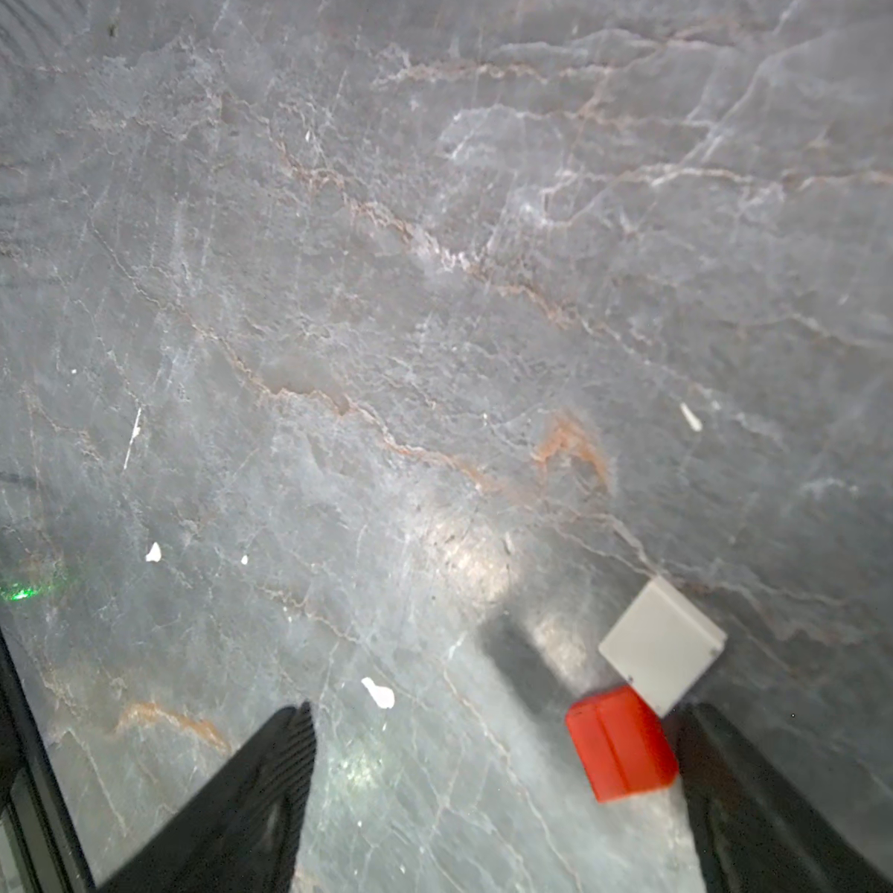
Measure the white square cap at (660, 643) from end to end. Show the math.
Real size ≈ 2.1 cm
Endpoints: (626, 682), (695, 606)
Size in pixels = √((695 − 626)² + (682 − 606)²) = 103 px
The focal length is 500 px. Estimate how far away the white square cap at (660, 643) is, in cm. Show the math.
Distance from the camera = focal length × real size ÷ size in pixels = 500 × 2.1 ÷ 103 = 10.2 cm
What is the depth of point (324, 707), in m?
0.146
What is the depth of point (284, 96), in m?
0.157
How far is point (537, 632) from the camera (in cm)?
11.3
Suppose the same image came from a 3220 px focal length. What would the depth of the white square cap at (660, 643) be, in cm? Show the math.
Distance from the camera = focal length × real size ÷ size in pixels = 3220 × 2.1 ÷ 103 = 65.7 cm
